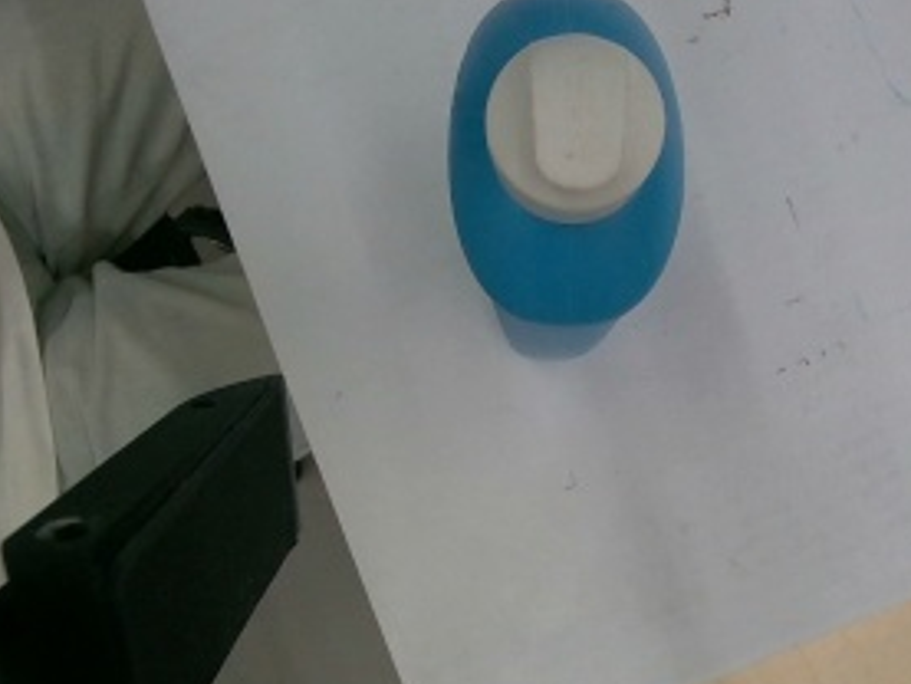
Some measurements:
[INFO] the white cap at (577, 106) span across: 0.031 meters
